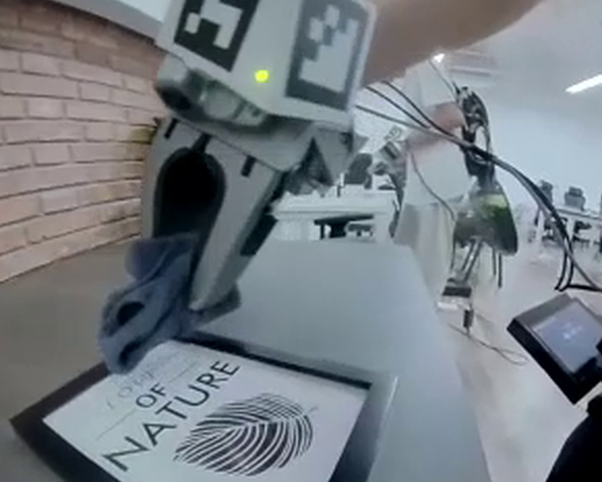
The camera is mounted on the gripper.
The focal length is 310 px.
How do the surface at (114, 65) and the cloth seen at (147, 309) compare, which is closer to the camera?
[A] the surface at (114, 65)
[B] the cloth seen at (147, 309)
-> B
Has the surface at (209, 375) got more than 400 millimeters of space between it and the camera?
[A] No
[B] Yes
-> A
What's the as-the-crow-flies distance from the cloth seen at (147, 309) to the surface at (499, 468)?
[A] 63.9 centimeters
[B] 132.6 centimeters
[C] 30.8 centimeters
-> B
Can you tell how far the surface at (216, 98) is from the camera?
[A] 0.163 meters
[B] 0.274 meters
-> A
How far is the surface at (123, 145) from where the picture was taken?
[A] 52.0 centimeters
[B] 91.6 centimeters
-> B
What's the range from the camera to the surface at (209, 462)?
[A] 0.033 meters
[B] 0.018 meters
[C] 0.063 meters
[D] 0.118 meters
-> D
